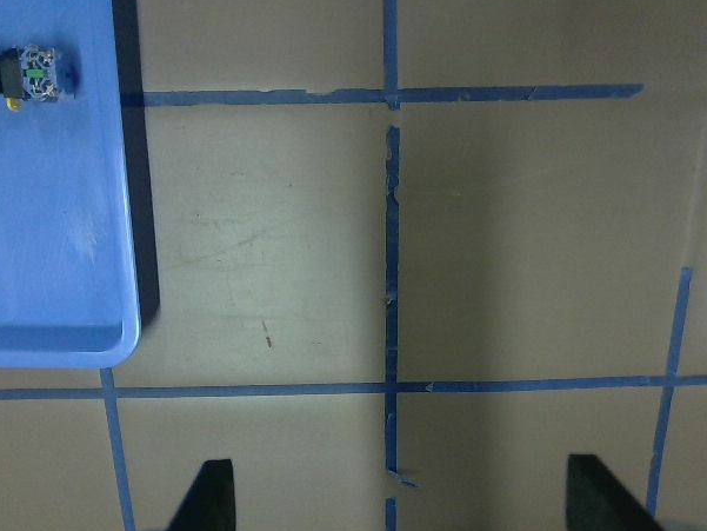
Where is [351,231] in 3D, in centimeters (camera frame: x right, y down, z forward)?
(-0.2, -2.7, 43.0)

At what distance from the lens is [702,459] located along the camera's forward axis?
0.49 m

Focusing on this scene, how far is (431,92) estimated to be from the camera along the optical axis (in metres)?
0.40

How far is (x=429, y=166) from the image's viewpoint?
1.368ft

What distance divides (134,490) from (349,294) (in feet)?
0.89

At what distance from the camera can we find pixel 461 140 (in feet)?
1.35

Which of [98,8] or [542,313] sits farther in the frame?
[542,313]

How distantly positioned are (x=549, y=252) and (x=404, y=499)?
0.26m

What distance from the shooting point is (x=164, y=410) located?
0.47m

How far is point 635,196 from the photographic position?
425 mm

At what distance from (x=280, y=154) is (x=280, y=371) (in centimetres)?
18.0

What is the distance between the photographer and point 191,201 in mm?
422

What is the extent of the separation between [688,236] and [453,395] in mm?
229

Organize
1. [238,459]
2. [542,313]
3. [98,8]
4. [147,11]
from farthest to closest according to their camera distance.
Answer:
1. [238,459]
2. [542,313]
3. [147,11]
4. [98,8]

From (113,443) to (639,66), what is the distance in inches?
20.59

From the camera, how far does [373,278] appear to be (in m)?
0.44

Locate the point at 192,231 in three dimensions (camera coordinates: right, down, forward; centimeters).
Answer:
(-12.6, -2.7, 42.8)

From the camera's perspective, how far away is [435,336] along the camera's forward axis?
17.90 inches

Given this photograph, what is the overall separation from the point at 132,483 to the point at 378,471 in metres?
0.22

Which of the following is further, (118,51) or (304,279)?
(304,279)

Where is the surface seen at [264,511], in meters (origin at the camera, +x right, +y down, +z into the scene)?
(-0.082, 0.226, 0.499)

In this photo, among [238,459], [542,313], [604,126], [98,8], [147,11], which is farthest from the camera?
[238,459]
